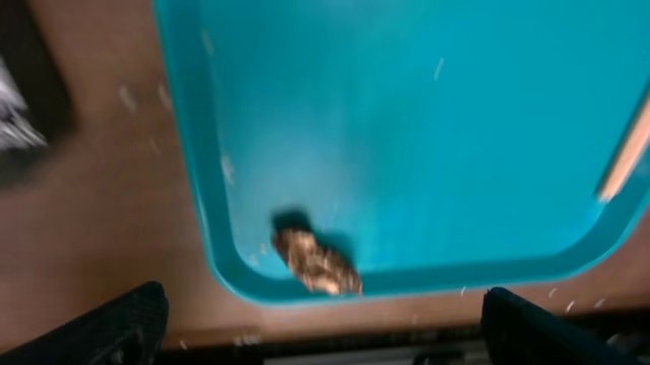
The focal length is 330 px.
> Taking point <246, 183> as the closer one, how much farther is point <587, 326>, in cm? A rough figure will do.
around 11 cm
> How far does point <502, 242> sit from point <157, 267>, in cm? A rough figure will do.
around 25 cm
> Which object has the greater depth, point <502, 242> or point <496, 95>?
point <502, 242>
